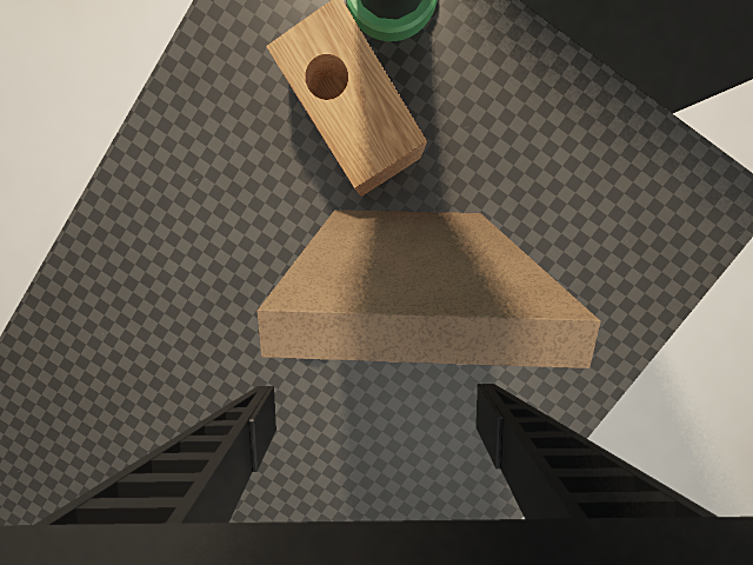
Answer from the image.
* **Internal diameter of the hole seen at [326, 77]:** 4 centimetres
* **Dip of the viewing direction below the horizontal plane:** 83°
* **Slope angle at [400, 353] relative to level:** 14°
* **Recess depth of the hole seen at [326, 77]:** 4 centimetres
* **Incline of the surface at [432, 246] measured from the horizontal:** 76°
